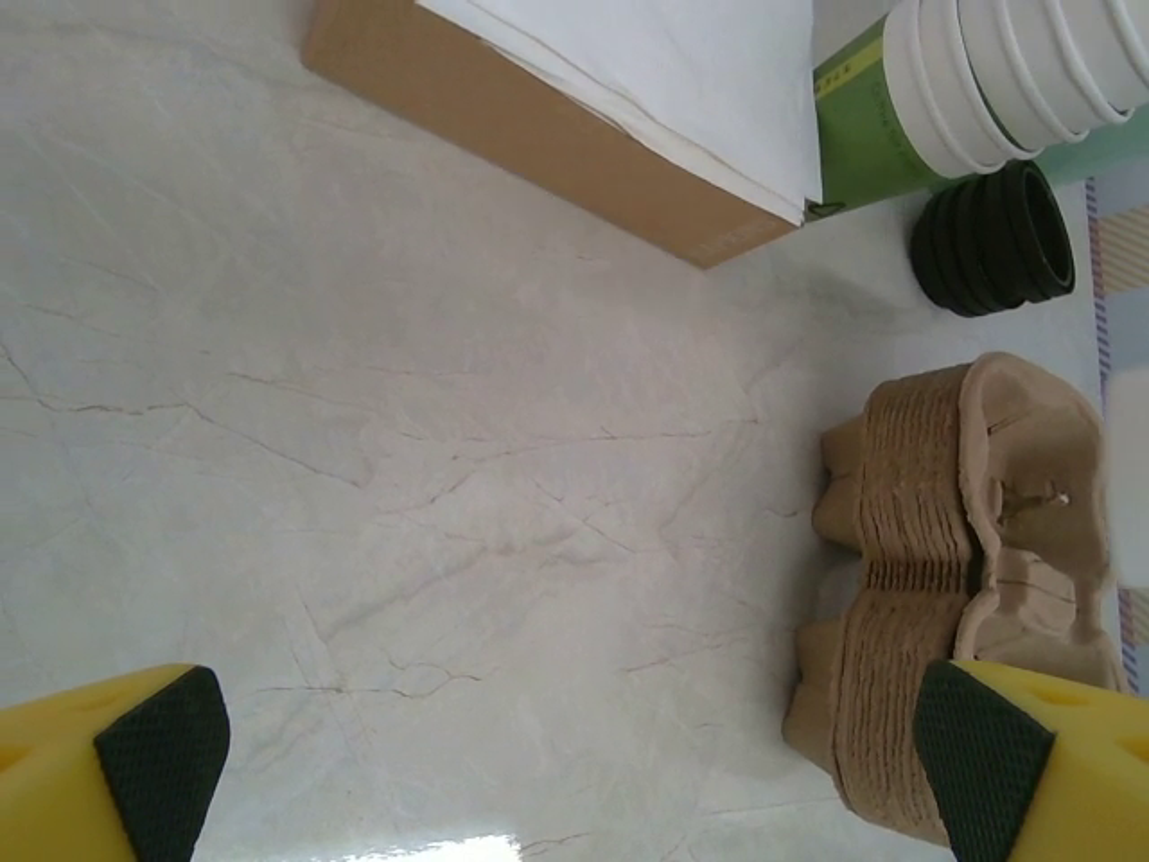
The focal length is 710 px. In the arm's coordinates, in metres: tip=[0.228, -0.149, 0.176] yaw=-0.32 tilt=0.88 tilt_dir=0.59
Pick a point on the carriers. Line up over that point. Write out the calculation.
Carriers: at (950, 611)
Going straight down, the gripper lands at: (261, 627)
Gap right in the picture ≈ 0.243 m
Gap up in the picture ≈ 0.000 m
Picture right, in the arm's axes = (cos(yaw), sin(yaw)) = (cos(-0.32), sin(-0.32)) = (0.949, -0.315)
Picture up, in the arm's axes = (-sin(yaw), cos(yaw)) = (0.315, 0.949)
Move = gap right × picture right + gap up × picture up = 0.243 × (0.949, -0.315) + 0.000 × (0.315, 0.949) = (0.231, -0.077) m
Goal = tip + move = (0.228, -0.149) + (0.231, -0.077) = (0.459, -0.226) m
Length of the move = √(0.231² + (-0.077)²) = 0.243 m
Lined up before moving (within 0.02 m)? 0.243 ≥ 0.02, so no
